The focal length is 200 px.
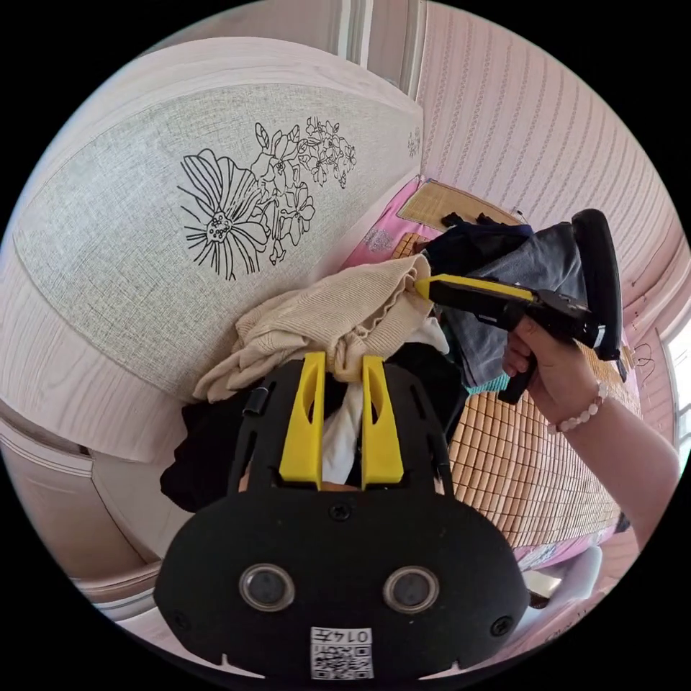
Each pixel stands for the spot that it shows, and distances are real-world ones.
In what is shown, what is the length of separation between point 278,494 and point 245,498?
10 millimetres

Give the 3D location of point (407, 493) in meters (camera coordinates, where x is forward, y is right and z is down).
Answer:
(0.050, 0.018, 0.042)

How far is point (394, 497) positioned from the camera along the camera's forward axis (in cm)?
4.9

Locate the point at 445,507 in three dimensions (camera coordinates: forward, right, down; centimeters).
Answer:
(4.5, 2.9, 4.6)

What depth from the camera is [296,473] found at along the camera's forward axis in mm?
61

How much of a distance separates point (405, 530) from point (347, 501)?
0.018 m

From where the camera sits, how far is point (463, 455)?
0.365m

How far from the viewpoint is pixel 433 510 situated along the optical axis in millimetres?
45

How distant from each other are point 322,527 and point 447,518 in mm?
36

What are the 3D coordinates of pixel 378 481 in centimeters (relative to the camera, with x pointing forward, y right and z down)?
(6.1, 1.1, 4.4)

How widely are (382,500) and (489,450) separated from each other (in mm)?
485

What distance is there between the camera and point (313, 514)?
4.5 cm

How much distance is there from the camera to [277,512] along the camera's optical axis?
44 millimetres

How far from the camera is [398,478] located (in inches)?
2.37

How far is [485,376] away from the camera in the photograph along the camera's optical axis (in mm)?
325

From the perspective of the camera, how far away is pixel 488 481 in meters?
0.335
